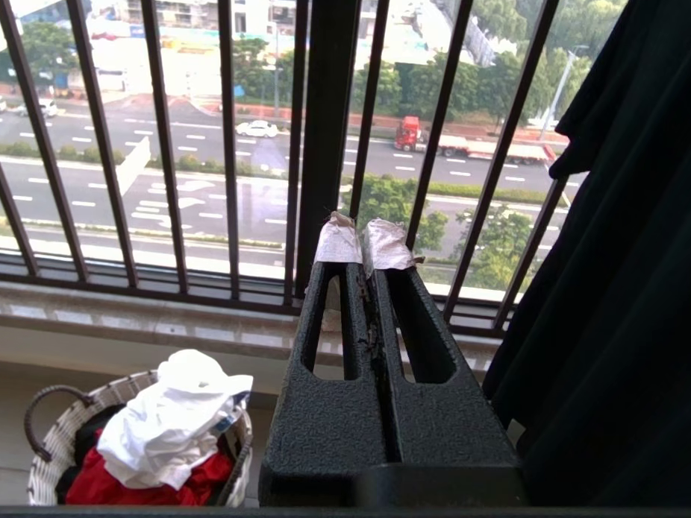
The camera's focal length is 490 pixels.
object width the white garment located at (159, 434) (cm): 16
